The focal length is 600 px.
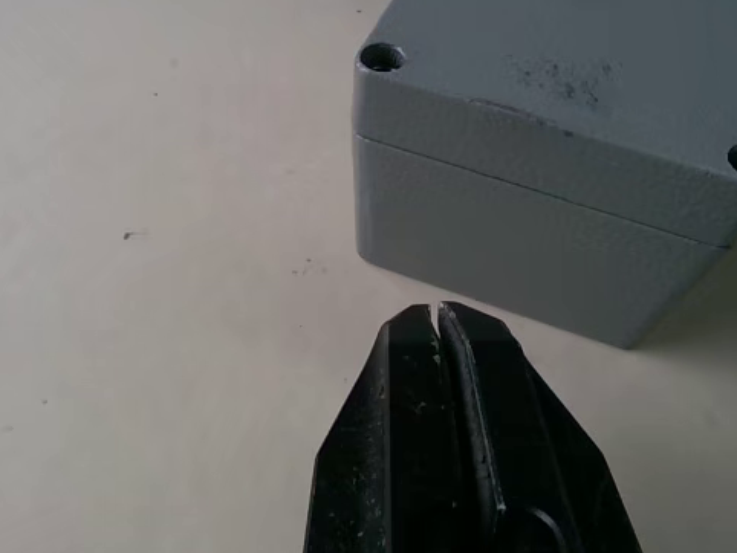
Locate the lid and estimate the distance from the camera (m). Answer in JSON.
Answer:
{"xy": [586, 38], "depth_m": 0.105}

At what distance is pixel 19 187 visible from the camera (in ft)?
0.505

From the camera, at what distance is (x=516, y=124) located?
0.314ft

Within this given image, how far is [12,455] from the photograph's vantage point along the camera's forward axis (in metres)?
0.119

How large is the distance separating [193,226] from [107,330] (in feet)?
0.105

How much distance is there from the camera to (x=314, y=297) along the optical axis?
0.453 feet

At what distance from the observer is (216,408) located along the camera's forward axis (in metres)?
0.124

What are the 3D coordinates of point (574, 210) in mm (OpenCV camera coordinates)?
(36, -12, 106)

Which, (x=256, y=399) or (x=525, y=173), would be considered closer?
(x=525, y=173)

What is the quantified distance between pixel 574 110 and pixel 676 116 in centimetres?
1.7

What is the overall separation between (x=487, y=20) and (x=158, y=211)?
3.56 inches

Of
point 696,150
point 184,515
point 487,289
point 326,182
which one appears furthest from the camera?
point 326,182

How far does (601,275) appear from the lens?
0.117 metres

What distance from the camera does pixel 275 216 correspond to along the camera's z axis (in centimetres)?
15.0

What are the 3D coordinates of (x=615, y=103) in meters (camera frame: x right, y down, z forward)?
(0.040, -0.028, 0.096)

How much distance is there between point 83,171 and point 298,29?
79mm

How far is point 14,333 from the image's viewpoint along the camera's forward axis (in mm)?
133

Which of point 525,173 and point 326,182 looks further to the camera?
point 326,182
